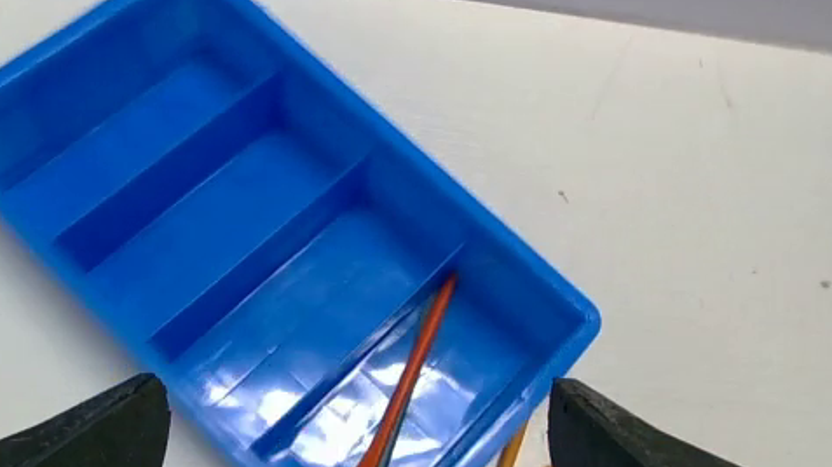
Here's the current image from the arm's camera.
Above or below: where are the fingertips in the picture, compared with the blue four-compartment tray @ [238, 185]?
Below
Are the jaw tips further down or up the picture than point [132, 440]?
Up
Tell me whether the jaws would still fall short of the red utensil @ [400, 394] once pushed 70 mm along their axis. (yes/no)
Yes
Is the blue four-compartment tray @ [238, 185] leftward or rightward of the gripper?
Left
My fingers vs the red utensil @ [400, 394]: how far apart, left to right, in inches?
Right: 0.7 in
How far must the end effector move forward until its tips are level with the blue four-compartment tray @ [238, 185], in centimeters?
28.3 cm
